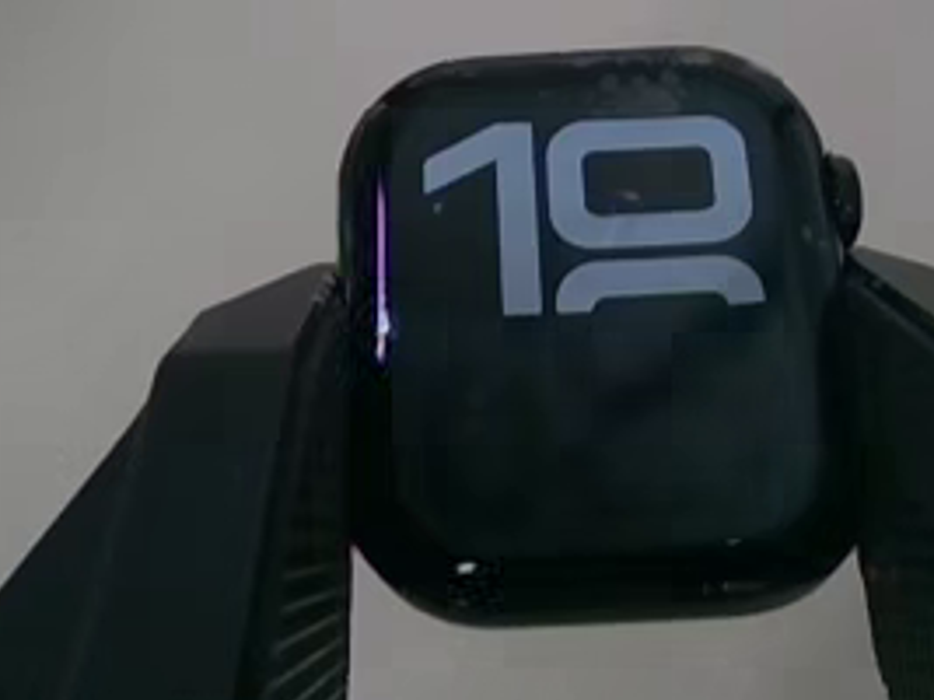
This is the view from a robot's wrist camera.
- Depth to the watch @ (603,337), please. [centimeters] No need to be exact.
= 9
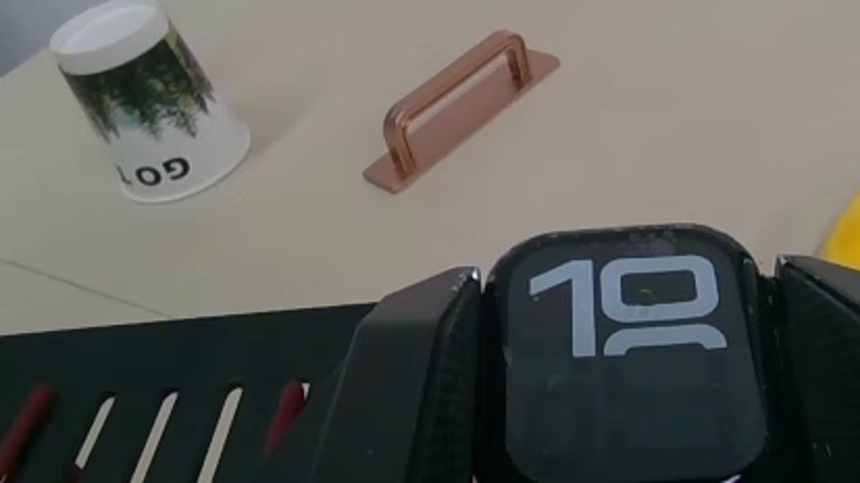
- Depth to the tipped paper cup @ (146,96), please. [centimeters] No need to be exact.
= 43
